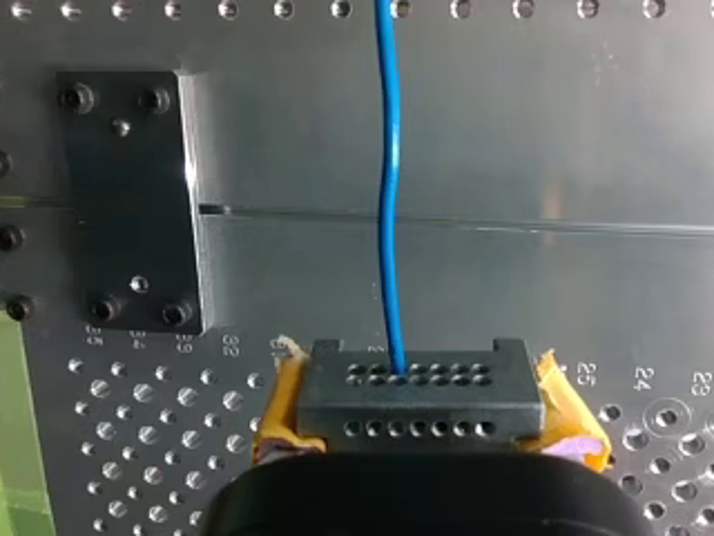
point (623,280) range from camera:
23.0 cm.
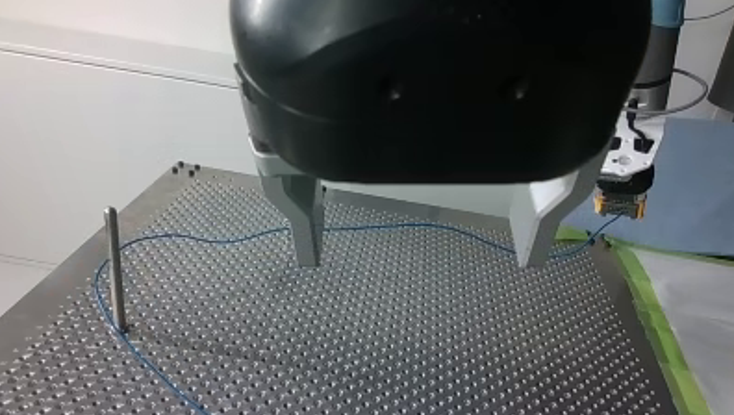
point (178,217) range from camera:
89.6 cm.
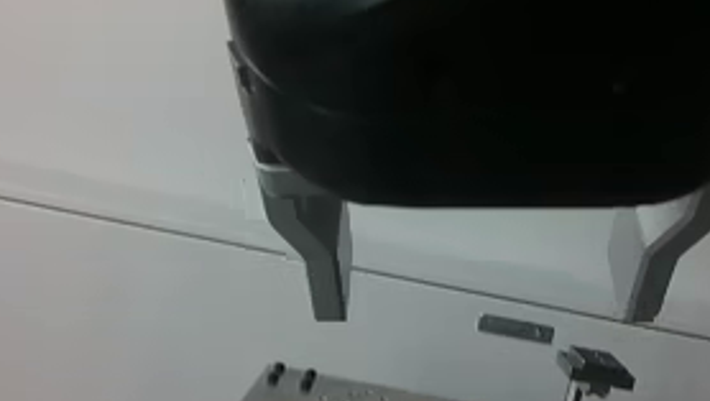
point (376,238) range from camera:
144.3 cm.
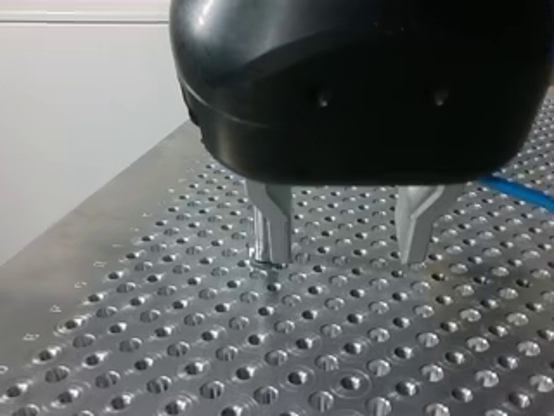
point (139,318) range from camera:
23.4 cm.
